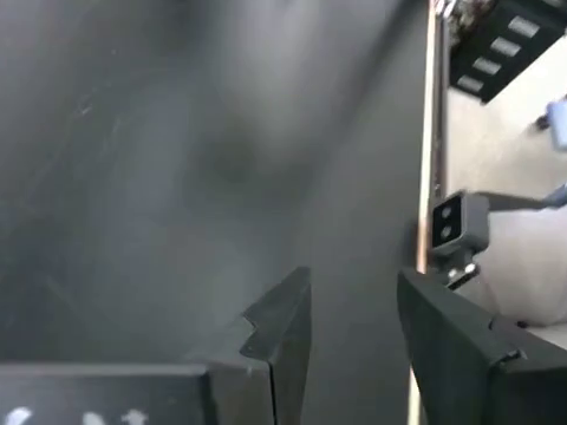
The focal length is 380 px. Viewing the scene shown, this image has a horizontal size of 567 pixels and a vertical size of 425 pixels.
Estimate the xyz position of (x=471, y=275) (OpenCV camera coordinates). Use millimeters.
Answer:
(148, 50, 287)

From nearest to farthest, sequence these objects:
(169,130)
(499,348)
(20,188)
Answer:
(499,348) → (20,188) → (169,130)

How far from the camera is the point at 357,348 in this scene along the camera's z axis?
0.278 m

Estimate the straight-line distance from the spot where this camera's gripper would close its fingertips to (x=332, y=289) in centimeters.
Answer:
18.8

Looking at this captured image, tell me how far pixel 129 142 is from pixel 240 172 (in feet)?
0.276

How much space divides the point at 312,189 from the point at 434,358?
0.248m

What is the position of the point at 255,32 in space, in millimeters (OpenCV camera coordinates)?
(-26, -173, 371)

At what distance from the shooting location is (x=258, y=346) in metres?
0.063

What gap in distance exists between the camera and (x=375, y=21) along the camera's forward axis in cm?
42.1

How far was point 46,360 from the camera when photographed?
0.768 ft

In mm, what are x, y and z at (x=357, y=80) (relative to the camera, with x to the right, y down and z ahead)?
(75, -133, 380)

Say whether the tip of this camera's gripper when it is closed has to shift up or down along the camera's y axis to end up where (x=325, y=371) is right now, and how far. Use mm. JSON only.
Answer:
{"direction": "down", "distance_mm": 92}

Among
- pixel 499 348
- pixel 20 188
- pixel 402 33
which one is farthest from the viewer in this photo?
pixel 402 33

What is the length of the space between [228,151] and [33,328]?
17.4cm

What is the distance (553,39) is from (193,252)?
2.033 feet

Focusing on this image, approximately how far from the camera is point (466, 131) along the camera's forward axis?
1.424 meters

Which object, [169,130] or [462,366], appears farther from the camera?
[169,130]

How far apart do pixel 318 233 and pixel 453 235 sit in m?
0.104

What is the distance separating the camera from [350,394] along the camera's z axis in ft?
0.868

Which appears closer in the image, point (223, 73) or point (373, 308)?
point (373, 308)

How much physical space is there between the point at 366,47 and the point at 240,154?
0.198 metres

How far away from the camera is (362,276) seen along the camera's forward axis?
0.985 ft

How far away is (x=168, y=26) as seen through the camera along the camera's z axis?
1.143 ft

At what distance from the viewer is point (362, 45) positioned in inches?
15.81

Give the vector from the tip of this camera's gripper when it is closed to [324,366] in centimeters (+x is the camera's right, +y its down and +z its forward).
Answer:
(0.8, 8.9, 16.0)

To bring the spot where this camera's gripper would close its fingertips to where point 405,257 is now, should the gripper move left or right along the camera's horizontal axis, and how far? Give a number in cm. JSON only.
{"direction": "right", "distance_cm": 8.3}

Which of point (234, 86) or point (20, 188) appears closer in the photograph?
point (20, 188)
